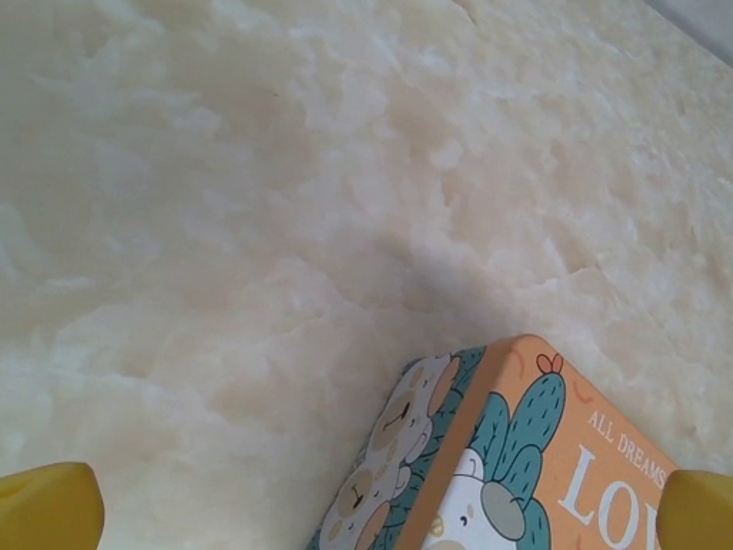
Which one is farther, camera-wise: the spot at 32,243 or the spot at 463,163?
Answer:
the spot at 463,163
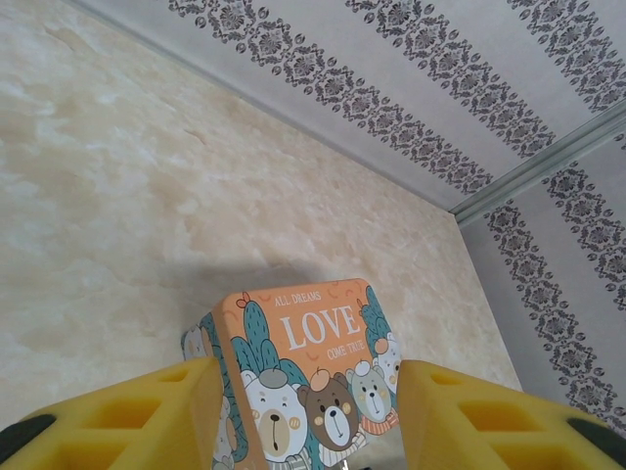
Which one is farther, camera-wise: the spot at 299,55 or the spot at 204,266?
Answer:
the spot at 299,55
